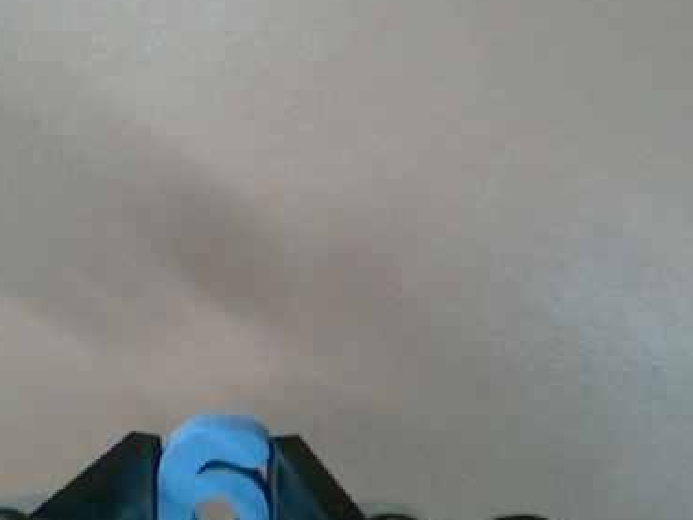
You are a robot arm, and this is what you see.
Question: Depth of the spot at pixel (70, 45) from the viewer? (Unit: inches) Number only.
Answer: 7.9

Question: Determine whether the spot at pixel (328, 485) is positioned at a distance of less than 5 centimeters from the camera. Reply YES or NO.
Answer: NO

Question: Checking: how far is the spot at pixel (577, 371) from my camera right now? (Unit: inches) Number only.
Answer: 9.1

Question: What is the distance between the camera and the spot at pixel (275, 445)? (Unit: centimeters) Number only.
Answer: 15.0

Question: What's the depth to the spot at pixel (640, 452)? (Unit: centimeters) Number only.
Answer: 23.7

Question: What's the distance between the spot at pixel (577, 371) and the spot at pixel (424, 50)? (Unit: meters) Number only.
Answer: 0.108

